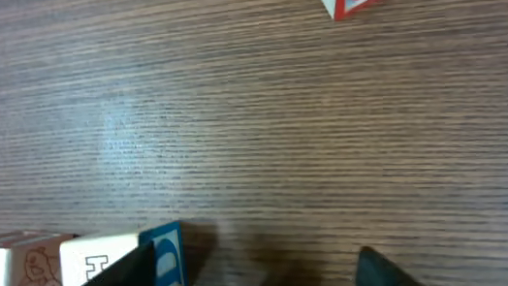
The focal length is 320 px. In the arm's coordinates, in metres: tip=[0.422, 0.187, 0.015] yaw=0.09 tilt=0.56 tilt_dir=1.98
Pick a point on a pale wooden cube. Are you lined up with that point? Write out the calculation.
Pale wooden cube: pixel (5, 264)
Spot straight below the gripper: (268, 243)
Error right in the picture ~ -0.090 m
Error up in the picture ~ -0.006 m
Picture right, in the arm's axes = (cos(yaw), sin(yaw)) = (cos(0.09), sin(0.09)) = (0.996, 0.090)
Picture up, in the arm's axes = (-sin(yaw), cos(yaw)) = (-0.090, 0.996)
Move = error right * picture right + error up * picture up = -0.090 * (0.996, 0.090) + (-0.006) * (-0.090, 0.996) = (-0.089, -0.014) m
Target = tip + move = (0.422, 0.187) + (-0.089, -0.014) = (0.333, 0.173) m
Length of the move = sqrt((-0.089)**2 + (-0.014)**2) = 0.090 m
Lined up (within 0.02 m)? 0.090 >= 0.02, so no
